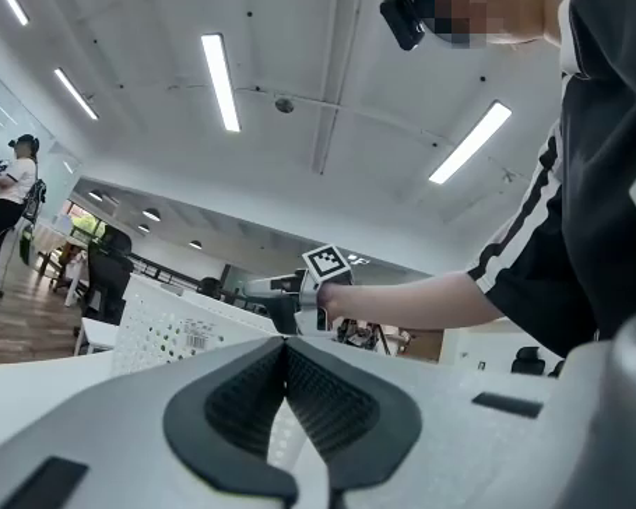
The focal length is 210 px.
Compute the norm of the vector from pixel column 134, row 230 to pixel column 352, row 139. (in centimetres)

676.0 cm

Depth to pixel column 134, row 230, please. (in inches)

202.0 in

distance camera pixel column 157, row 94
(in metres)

2.411 m

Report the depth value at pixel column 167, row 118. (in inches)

115.4 in

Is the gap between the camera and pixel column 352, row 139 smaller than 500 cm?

yes

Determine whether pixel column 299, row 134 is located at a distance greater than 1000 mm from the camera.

yes

